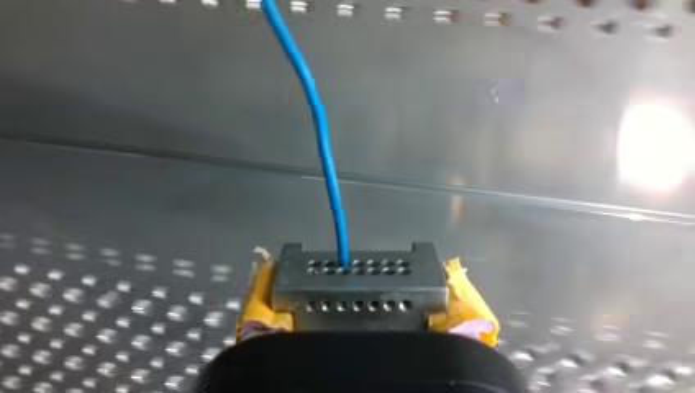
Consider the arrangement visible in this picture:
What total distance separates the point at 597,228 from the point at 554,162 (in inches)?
1.31

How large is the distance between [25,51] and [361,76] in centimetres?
16.3

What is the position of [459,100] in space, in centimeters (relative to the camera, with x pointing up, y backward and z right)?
(4.6, -20.6, 4.6)

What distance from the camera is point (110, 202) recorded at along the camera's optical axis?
246 millimetres

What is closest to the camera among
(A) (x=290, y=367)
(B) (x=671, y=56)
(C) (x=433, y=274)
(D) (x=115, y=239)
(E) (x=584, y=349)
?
(A) (x=290, y=367)

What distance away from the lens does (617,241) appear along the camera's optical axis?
0.679ft

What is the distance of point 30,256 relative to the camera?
0.26 metres

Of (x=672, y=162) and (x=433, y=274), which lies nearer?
(x=433, y=274)

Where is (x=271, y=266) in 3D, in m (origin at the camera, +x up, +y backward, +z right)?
(-0.016, -0.139, -0.022)

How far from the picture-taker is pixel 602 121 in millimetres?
198

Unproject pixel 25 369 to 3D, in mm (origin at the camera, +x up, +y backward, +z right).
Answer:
(-90, -278, -183)

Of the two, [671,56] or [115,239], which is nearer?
[671,56]

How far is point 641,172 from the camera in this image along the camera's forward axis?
0.20 meters

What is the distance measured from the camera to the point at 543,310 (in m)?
0.22

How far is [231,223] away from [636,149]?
0.18m

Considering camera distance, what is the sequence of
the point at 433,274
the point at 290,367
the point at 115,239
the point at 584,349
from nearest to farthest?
the point at 290,367 → the point at 433,274 → the point at 584,349 → the point at 115,239

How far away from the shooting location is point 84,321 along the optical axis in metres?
0.26

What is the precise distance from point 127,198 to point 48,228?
0.05 meters

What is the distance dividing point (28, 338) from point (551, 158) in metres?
0.28

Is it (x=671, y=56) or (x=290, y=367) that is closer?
(x=290, y=367)

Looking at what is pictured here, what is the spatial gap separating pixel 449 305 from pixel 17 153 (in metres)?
0.23

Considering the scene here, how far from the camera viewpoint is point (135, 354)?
0.26 metres

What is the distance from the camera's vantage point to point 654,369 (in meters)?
0.22
